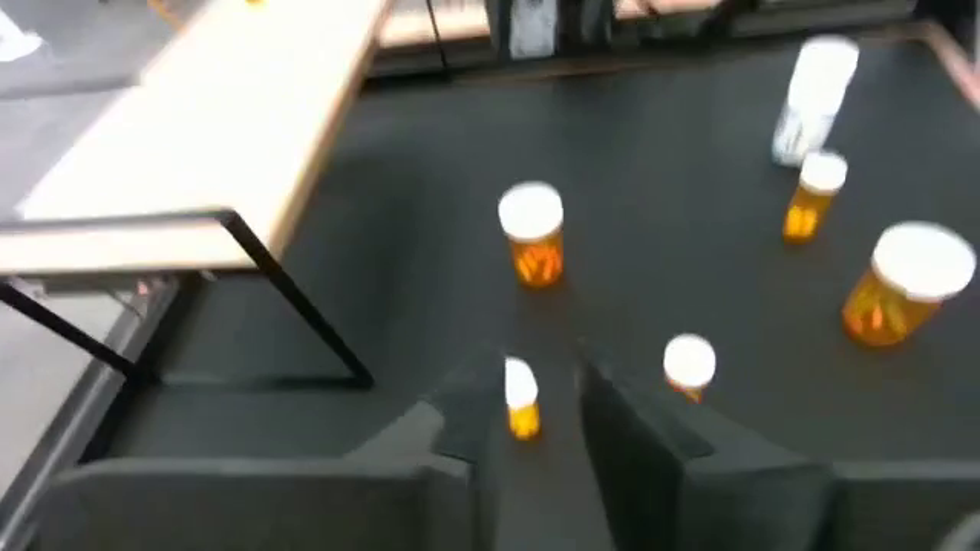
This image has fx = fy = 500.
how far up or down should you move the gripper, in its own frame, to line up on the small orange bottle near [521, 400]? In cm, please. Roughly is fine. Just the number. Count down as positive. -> 10
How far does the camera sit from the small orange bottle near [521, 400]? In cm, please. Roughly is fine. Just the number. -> 28
